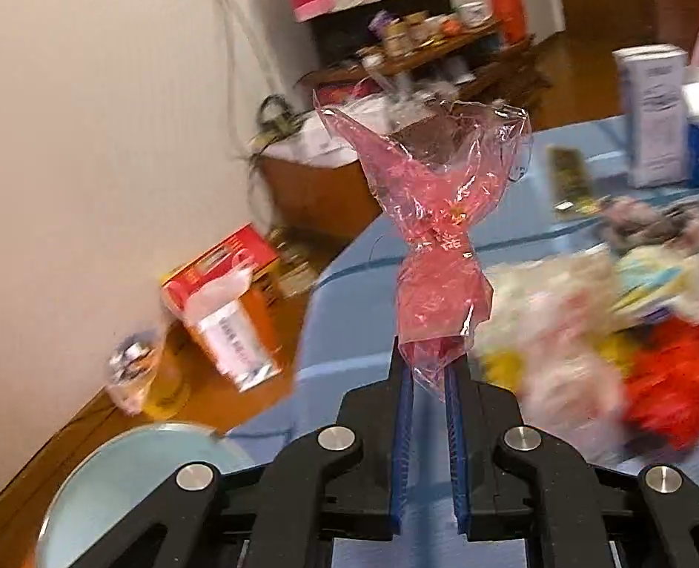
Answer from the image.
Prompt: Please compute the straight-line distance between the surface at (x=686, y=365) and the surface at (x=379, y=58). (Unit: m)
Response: It comes to 1.485m.

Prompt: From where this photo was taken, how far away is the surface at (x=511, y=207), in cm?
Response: 40.0cm or so.

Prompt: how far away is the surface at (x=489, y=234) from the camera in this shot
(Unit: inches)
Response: I'd estimate 14.9in.

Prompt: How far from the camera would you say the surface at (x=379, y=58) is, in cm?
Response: 142.1cm.

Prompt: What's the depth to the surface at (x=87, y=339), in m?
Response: It's 1.250m away.

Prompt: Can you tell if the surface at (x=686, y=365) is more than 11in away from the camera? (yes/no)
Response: no

